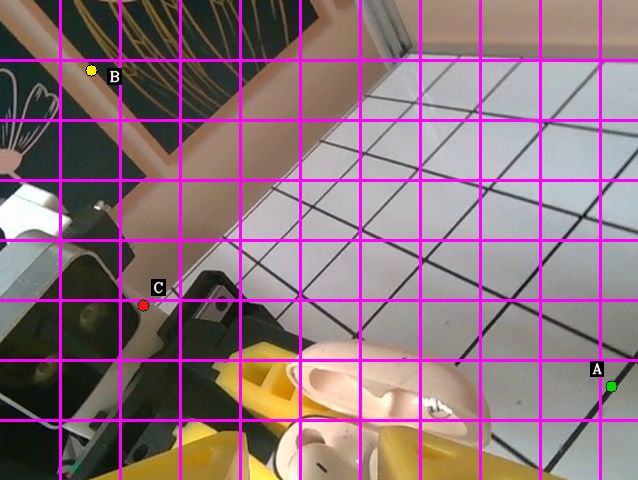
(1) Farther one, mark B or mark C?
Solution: Mark B.
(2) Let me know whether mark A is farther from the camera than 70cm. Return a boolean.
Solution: False
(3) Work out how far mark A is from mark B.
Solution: 63.8cm.
